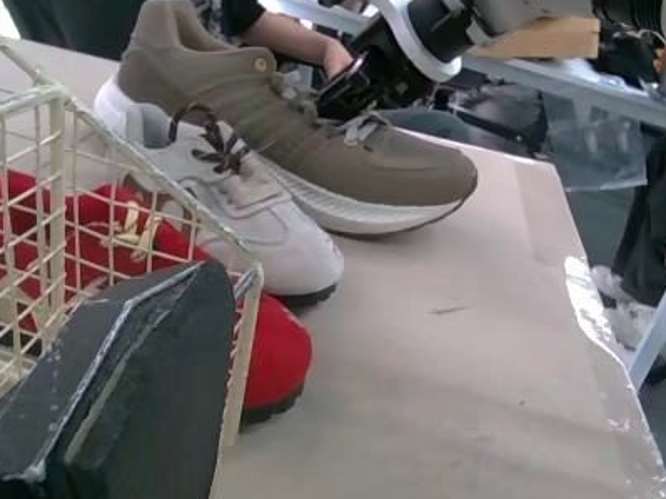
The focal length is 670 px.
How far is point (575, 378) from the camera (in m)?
0.36
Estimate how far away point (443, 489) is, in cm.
27.6
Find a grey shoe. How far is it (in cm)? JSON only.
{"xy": [363, 177], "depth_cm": 42.6}
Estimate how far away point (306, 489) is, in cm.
26.3
